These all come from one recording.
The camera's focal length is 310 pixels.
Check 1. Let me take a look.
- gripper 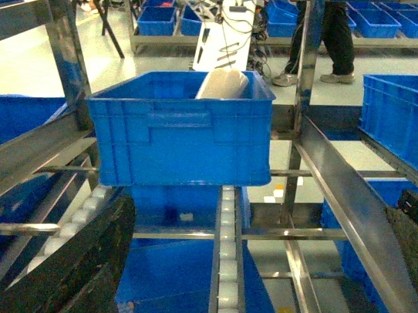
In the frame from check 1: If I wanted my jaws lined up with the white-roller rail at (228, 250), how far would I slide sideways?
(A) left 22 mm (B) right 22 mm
A

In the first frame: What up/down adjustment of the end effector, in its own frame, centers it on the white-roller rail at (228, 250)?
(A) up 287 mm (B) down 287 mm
B

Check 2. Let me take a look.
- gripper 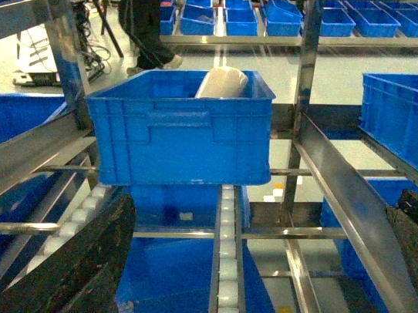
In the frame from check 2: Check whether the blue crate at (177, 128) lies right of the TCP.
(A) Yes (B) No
B

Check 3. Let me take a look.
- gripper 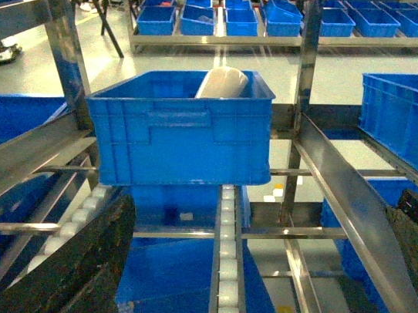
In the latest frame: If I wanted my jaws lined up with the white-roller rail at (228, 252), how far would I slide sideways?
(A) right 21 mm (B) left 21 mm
B

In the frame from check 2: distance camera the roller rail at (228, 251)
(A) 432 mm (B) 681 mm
A

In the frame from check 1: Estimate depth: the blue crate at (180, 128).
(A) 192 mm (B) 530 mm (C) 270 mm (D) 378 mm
B

